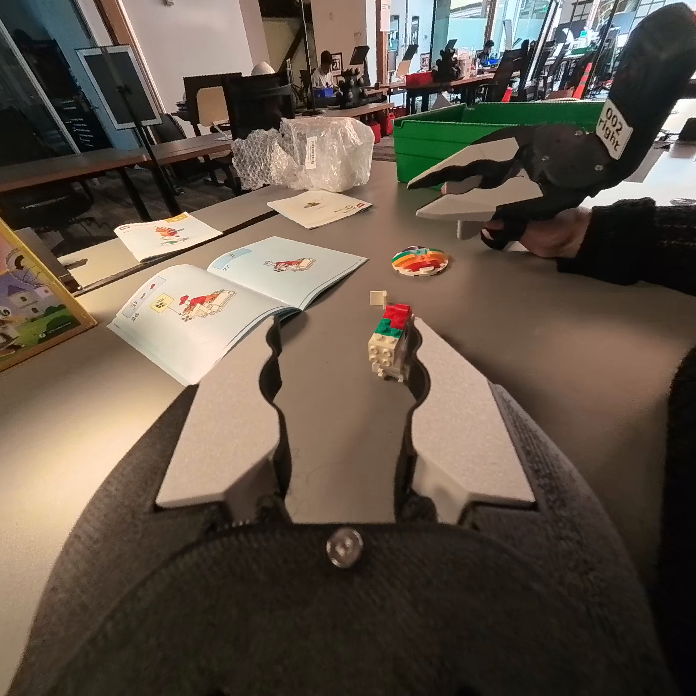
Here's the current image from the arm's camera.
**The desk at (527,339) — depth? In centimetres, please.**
24.2 cm.

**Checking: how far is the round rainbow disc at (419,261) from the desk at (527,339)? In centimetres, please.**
14.4 cm.

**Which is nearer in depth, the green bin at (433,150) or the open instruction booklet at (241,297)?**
The open instruction booklet.

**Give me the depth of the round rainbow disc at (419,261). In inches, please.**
13.1 in.

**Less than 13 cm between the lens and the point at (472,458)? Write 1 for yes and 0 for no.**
1

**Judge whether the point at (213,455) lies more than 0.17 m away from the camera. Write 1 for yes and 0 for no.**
0

